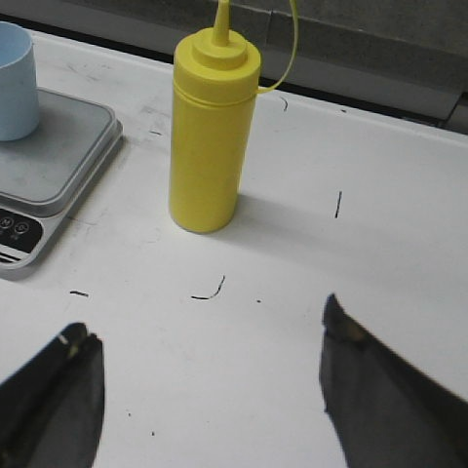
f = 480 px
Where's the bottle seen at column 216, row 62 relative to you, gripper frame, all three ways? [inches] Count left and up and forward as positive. (-0.3, +2.3, +9.4)
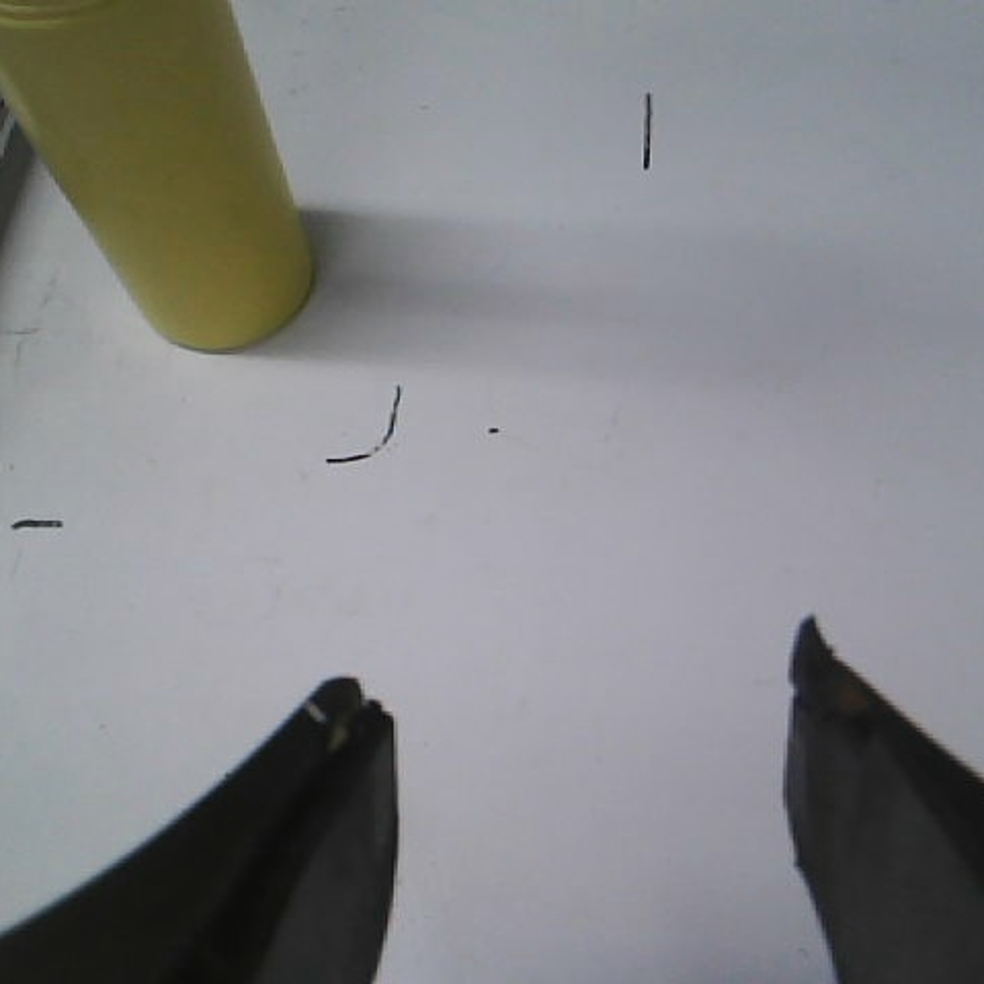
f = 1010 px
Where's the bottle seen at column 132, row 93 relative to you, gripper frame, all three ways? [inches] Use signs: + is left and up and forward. (+4.3, +2.7, +6.6)
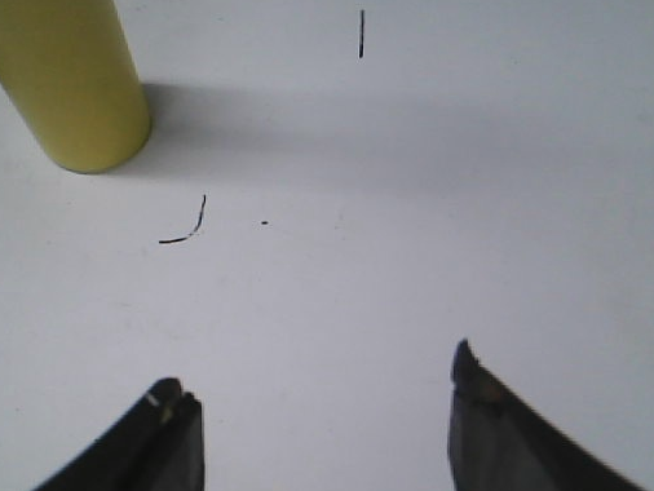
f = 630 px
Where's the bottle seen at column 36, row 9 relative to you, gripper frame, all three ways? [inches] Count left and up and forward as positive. (+4.3, +2.7, +6.6)
